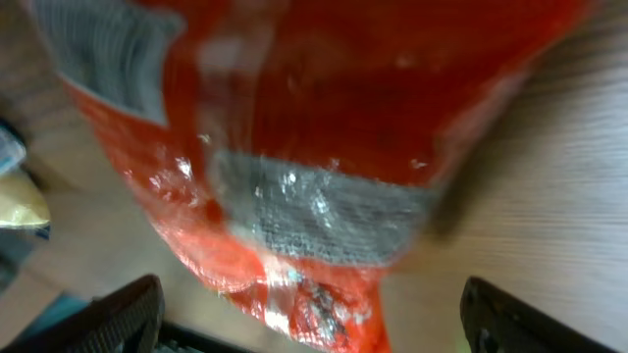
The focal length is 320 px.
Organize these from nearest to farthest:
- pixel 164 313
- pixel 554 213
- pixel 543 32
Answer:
1. pixel 543 32
2. pixel 554 213
3. pixel 164 313

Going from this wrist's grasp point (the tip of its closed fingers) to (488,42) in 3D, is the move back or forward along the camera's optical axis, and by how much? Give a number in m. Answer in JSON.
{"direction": "back", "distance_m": 0.031}

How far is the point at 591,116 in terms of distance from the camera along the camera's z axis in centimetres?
6.6

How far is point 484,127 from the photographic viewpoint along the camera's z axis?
76mm

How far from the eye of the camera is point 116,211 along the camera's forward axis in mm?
217

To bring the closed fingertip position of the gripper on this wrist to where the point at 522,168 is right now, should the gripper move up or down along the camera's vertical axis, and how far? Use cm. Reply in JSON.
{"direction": "up", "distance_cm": 3.7}

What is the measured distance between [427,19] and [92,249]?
0.374 m

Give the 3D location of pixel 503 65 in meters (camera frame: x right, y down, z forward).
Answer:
(0.040, -0.023, 0.065)

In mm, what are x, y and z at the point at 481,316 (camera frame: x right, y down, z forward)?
(45, 38, 84)

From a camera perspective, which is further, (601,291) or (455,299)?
(455,299)

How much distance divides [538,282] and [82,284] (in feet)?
2.095

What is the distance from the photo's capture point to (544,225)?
89 mm

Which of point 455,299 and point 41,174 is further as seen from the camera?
point 41,174

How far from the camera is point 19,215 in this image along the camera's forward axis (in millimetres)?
215

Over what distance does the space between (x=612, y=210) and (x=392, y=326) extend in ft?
0.408

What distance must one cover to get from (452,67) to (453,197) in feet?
0.137

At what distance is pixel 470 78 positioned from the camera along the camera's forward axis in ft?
0.227

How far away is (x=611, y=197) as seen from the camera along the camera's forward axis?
0.249 feet

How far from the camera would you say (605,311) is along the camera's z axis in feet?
0.338

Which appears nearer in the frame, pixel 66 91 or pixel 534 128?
pixel 534 128

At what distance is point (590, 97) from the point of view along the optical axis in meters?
0.064

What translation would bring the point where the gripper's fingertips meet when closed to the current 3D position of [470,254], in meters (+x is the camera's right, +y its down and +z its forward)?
(0.055, -0.008, 0.014)

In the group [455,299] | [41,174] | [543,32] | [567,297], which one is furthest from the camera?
[41,174]

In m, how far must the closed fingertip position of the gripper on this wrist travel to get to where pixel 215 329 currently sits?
0.320

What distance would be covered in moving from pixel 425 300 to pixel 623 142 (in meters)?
0.099

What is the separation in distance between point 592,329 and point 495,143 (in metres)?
0.089

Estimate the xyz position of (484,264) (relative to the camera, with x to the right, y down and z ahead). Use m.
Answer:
(0.060, 0.031, 0.110)
